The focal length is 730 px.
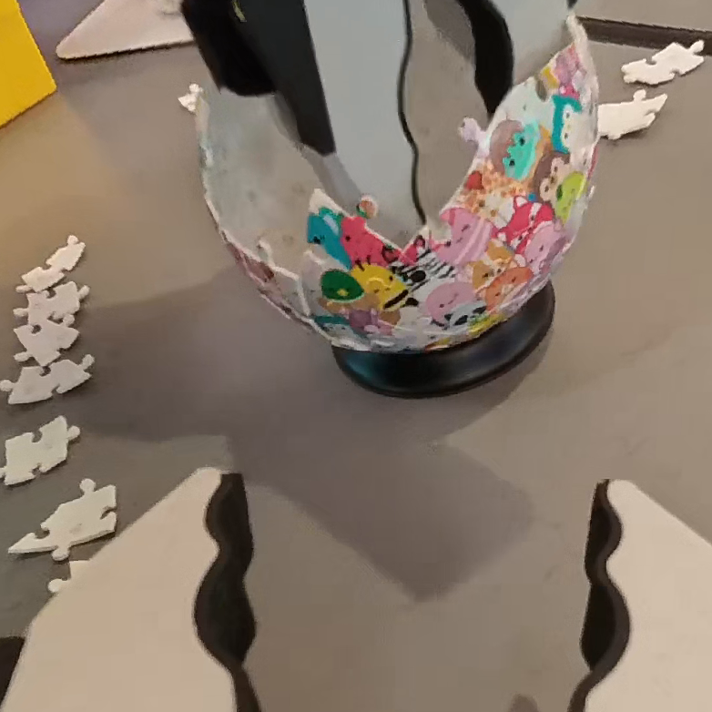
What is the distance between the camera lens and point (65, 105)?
1.992ft

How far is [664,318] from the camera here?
273 millimetres

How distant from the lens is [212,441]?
0.295m

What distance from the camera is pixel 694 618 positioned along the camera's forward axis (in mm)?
84

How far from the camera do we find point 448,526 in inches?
9.06

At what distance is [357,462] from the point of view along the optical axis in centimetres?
26.4

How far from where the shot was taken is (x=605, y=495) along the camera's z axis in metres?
0.113
